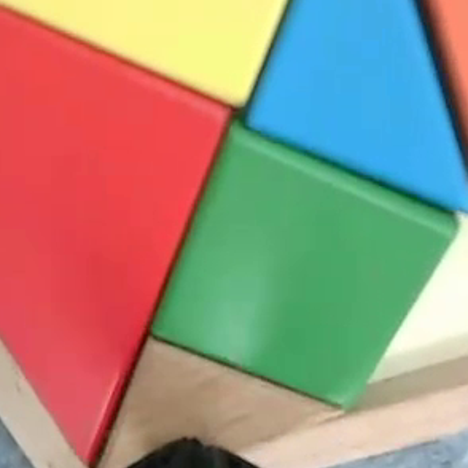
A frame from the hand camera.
> Turned a quarter turn clockwise, would the green square sit above the big red triangle located at (50, 161) in the picture?
no
> Someone directly in front of the camera, looking back at it, wants to face the big red triangle located at (50, 161). Should they turn right or left?
right
> Pulling the blue triangle located at (347, 93) toward the side edge of the photo it's closest to: left or right?
right
> If the photo were flipped upside down, which of the green square or the blue triangle located at (347, 93) would end up nearer the top edge?
the green square
> Suppose the picture is rotated 270 degrees clockwise. Is the blue triangle located at (347, 93) then in the bottom or top half?
top
